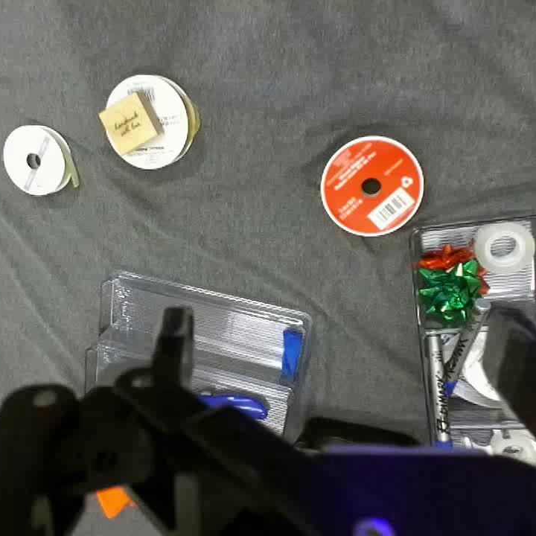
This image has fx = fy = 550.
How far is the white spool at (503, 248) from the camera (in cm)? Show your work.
True size ≈ 5.2 cm
Edge pixels: (503, 222), (503, 273)
Apparent size = 273 - 222 = 51 px
Distance = focal length · true size / apparent size = 550 · 5.2 / 51 = 56.1 cm
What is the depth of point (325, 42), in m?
0.544
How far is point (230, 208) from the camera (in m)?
0.628
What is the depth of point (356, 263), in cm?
60.8
